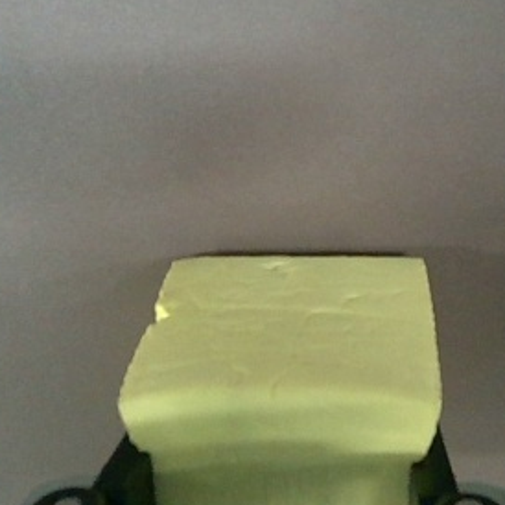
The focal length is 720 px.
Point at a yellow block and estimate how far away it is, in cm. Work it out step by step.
Pixel: (282, 386)
Endpoints: (137, 444), (428, 444)
Size in pixels = 428 − 137 = 291 px
True size ≈ 5.5 cm
Distance from the camera = focal length × true size / size in pixels = 720 × 5.5 / 291 = 13.6 cm
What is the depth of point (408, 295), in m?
0.162
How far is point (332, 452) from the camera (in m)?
0.130
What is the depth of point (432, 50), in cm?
16.8
